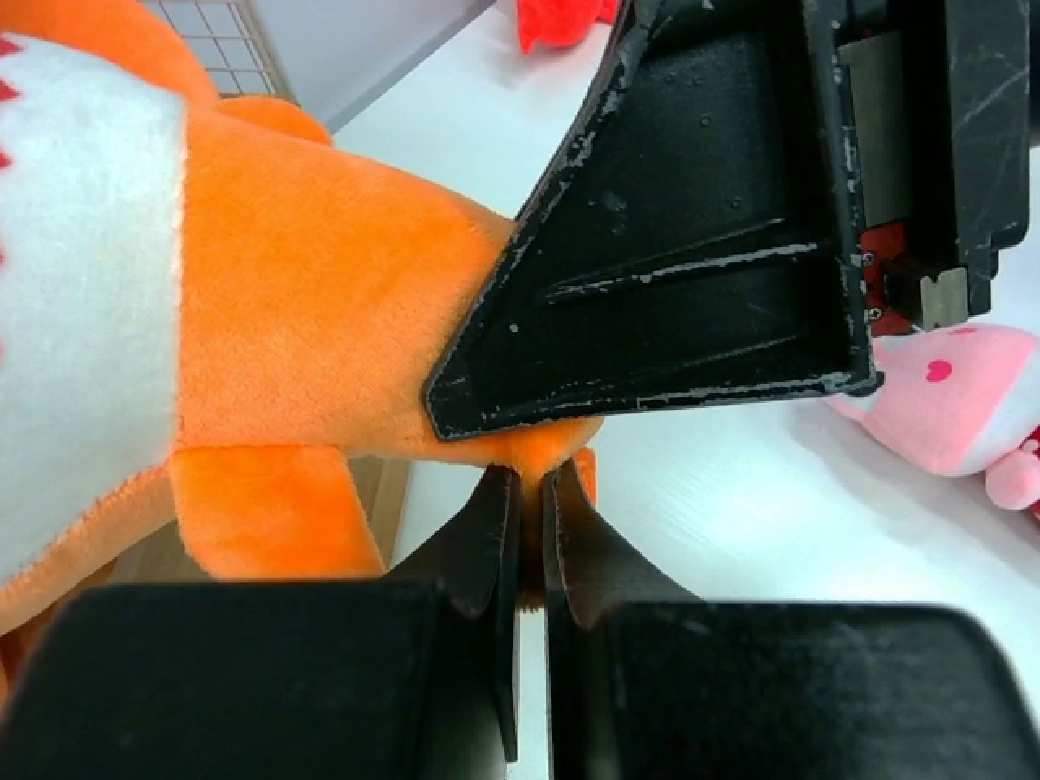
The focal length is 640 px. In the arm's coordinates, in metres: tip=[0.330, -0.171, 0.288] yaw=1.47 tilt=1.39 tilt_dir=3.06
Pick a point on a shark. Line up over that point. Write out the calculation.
Shark: at (325, 325)
Going straight down, the gripper lands at: (532, 472)
Error right in the picture ≈ -0.034 m
Error up in the picture ≈ 0.012 m
Picture right, in the arm's axes = (cos(yaw), sin(yaw)) = (cos(1.47), sin(1.47)) = (0.101, 0.995)
Picture up, in the arm's axes = (-sin(yaw), cos(yaw)) = (-0.995, 0.101)
Move = error right × picture right + error up × picture up = -0.034 × (0.101, 0.995) + 0.012 × (-0.995, 0.101) = (-0.015, -0.033) m
Goal = tip + move = (0.330, -0.171) + (-0.015, -0.033) = (0.315, -0.204) m
Length of the move = √((-0.015)² + (-0.033)²) = 0.036 m
Lined up to begin with (within 0.02 m)? 0.036 ≥ 0.02, so no
